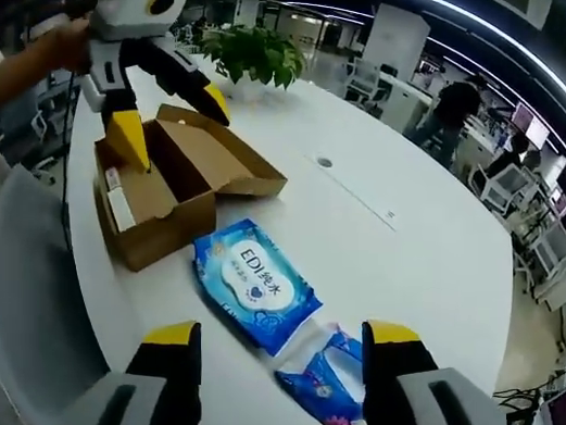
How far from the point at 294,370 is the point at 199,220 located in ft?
0.800

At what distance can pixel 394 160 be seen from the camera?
0.701m

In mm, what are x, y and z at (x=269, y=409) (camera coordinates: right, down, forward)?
(-15, 238, 201)

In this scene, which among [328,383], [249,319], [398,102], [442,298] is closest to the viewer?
[328,383]

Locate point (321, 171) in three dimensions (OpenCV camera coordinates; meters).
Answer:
(0.093, -0.102, 0.551)

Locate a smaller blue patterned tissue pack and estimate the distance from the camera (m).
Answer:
[326, 380], 0.198 m

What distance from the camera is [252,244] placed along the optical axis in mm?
325

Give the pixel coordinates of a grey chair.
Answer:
[20,294]

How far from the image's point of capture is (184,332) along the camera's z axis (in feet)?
0.286

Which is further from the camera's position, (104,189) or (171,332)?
(104,189)

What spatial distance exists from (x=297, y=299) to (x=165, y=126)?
0.424 m

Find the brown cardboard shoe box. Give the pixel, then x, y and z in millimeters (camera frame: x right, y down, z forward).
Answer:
(166, 190), at (-228, -45, 408)

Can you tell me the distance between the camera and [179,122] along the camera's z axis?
0.486 meters

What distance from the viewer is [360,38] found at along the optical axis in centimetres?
420.8

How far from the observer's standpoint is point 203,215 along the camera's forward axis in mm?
324

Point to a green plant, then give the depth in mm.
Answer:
(259, 54), 621 mm

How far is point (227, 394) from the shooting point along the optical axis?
0.676 ft

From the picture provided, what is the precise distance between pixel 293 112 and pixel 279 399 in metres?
0.829

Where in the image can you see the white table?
[400,250]

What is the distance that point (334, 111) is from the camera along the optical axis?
0.891 m

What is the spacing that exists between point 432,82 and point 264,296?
575.6 cm

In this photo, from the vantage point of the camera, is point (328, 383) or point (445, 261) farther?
point (445, 261)
